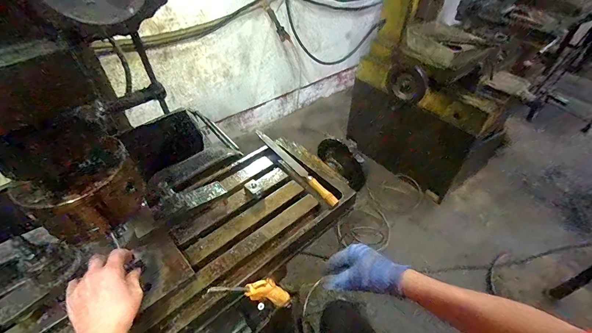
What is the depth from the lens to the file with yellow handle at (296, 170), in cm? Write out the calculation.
Edges: (254, 131), (336, 205)
Physical span across the view ≈ 24.1 cm
Apparent span = √((336 - 254)² + (205 - 131)²) = 110 px
Focal length ≈ 290 px
Depth = focal length × physical span / apparent span = 290 × 24.1 / 110 = 63.5 cm
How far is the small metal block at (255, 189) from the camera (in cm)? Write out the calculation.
Edges: (248, 181), (259, 198)
Physical span across the view ≈ 3.8 cm
Apparent span = √((259 - 248)² + (198 - 181)²) = 20 px
Depth = focal length × physical span / apparent span = 290 × 3.8 / 20 = 55.1 cm
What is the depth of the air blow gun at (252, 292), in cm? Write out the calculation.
Edges: (208, 288), (290, 301)
Physical span across the view ≈ 13.8 cm
Apparent span = √((290 - 208)² + (301 - 288)²) = 83 px
Depth = focal length × physical span / apparent span = 290 × 13.8 / 83 = 48.2 cm
